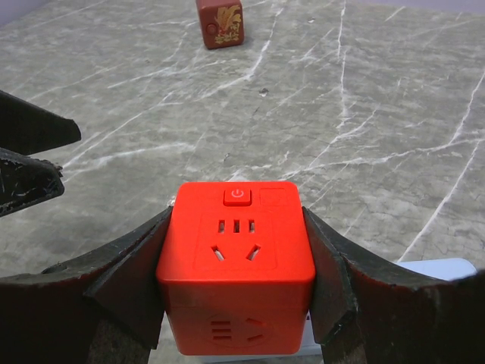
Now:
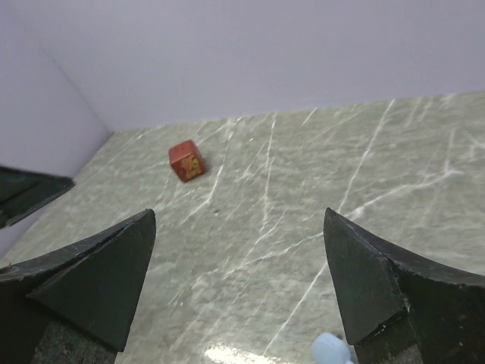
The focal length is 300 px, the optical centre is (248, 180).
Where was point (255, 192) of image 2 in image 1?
[325, 80]
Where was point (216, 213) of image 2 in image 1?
[263, 94]
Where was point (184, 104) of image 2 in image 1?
out of view
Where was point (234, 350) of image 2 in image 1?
hidden
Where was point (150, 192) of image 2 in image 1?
[152, 51]
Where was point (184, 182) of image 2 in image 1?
[209, 49]
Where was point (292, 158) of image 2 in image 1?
[377, 52]
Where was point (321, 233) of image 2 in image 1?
[439, 147]
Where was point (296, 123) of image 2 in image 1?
[377, 17]
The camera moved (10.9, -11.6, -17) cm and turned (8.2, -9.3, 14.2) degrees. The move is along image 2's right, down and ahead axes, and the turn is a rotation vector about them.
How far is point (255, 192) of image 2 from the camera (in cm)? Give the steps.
Same point in image 1: (325, 80)
Lens distortion: small
Without the rotation = (325, 80) rotated by (-8.2, 9.3, -14.2) degrees = (352, 100)
Parallax in x = 352 - 255 = 97 px
Pixels from centre = 352 - 248 = 104 px
Depth = (focal length * move right - pixels from centre * move ahead) / parallax = (300 * 10.9 - 104 * (-17)) / 97 = (3270 - (-1768)) / 97 = 5038 / 97 = 51.9 cm
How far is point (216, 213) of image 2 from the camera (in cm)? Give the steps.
Same point in image 1: (263, 94)
Lens distortion: small
Without the rotation = (263, 94) rotated by (-8.2, 9.3, -14.2) degrees = (295, 131)
Parallax in y = 131 - 213 = -82 px
Pixels from centre = 131 - 180 = -49 px
Depth = (focal length * move down - pixels from centre * move ahead) / parallax = (300 * (-11.6) - (-49) * (-17)) / (-82) = (-3480 - 833) / (-82) = -4313 / (-82) = 52.6 cm
